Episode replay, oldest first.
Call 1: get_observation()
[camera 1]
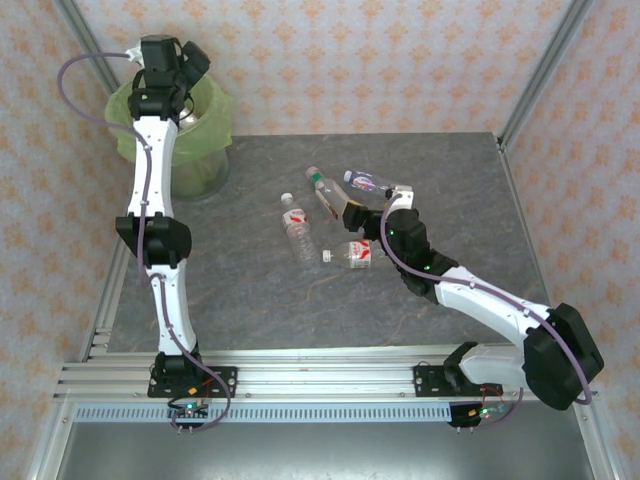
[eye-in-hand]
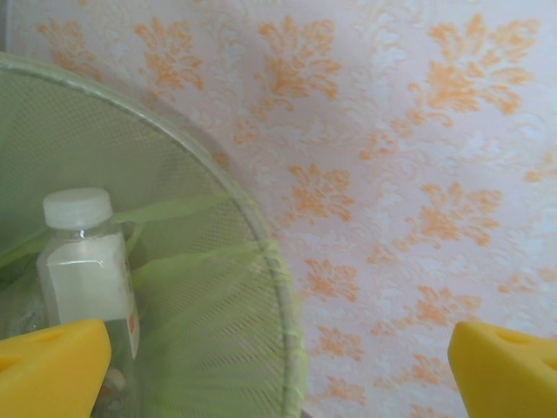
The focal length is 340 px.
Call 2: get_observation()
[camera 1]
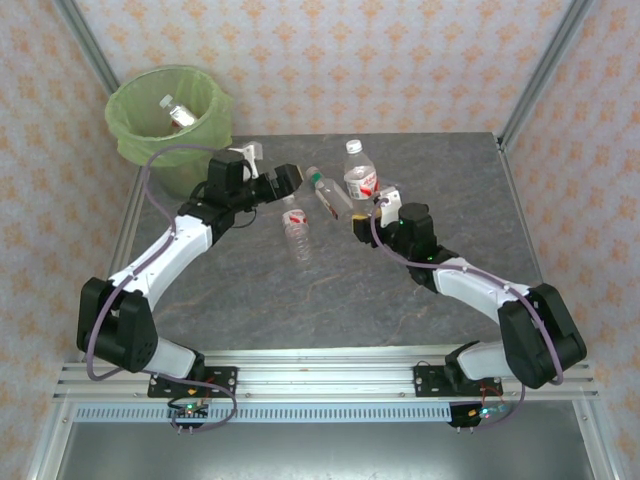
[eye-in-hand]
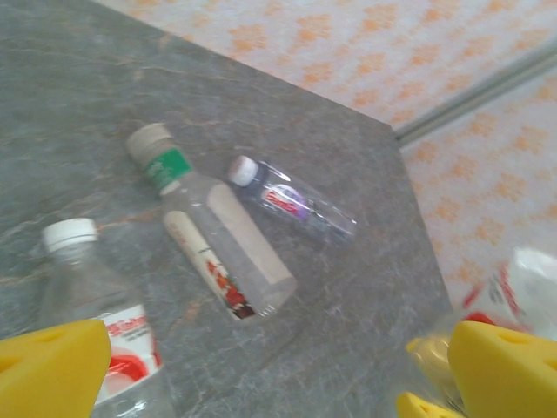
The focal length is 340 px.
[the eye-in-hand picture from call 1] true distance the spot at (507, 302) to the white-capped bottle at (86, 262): 29.4 cm
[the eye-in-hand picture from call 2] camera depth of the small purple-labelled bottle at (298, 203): 39.8 cm
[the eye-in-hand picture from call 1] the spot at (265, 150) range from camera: 25.2 cm
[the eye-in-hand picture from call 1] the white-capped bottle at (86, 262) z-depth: 21.2 cm
